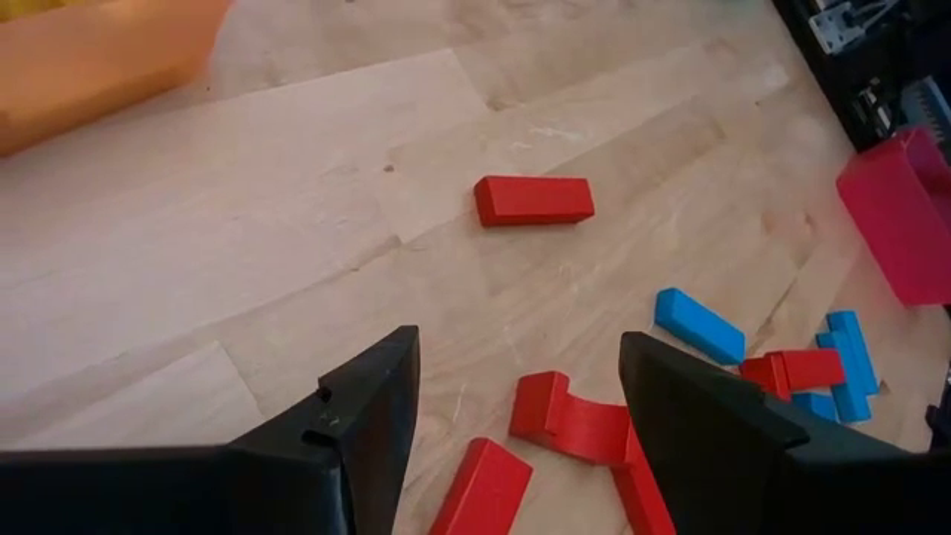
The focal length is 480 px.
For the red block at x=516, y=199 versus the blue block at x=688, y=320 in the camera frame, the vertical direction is up.
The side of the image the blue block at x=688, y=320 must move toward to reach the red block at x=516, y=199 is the left.
